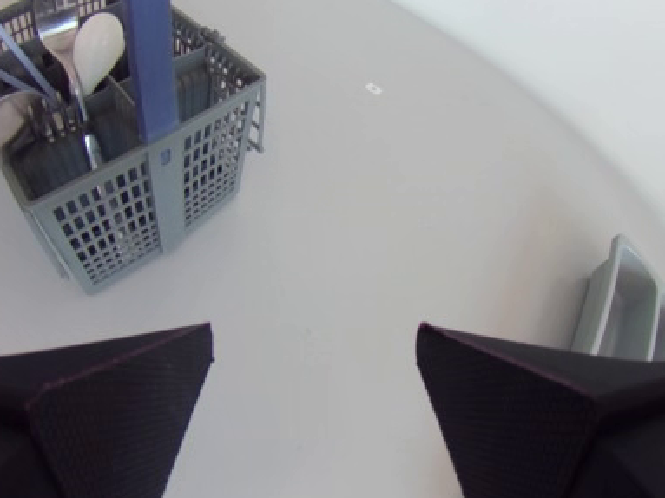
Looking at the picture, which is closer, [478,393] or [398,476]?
[478,393]

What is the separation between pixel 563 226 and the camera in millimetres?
414

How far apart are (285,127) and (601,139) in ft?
1.774

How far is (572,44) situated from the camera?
1.546 ft

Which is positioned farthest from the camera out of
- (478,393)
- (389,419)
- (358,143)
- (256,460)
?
(358,143)

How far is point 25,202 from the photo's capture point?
0.438 ft

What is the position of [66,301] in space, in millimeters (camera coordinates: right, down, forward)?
(-182, 38, 226)

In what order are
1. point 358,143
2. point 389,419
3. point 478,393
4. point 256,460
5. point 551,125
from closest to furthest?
point 478,393
point 256,460
point 389,419
point 358,143
point 551,125

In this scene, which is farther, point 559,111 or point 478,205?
point 559,111

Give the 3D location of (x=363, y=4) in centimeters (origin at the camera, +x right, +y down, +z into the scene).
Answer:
(5.3, -39.1, 54.5)

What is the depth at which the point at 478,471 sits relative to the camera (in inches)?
2.87

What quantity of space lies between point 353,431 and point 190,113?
0.235 m

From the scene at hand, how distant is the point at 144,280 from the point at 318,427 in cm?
15.4

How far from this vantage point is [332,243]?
0.310 meters

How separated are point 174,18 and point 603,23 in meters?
0.582

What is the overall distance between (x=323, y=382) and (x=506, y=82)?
21.38 inches

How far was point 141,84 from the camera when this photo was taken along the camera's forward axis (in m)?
0.136

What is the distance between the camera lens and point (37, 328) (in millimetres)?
210

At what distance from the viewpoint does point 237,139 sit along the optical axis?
238 millimetres

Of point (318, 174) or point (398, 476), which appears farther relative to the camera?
point (318, 174)

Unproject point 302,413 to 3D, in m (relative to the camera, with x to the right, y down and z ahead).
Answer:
(-0.019, 0.108, 0.241)

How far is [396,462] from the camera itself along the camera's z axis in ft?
0.790

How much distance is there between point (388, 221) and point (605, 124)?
18.92 inches
